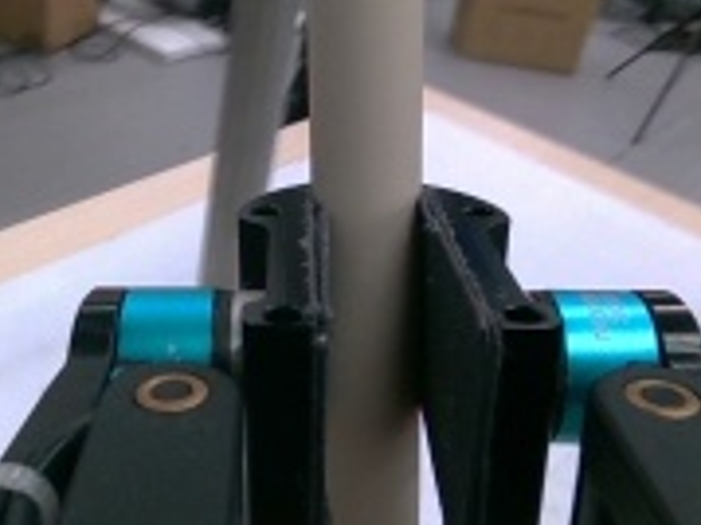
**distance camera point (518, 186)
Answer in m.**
0.76 m

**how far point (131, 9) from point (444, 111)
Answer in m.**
2.04 m

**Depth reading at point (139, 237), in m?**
0.58 m

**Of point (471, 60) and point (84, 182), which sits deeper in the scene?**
point (471, 60)

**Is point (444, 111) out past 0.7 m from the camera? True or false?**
true

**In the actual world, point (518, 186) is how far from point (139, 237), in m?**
0.35 m

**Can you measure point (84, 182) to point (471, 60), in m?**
1.62 m

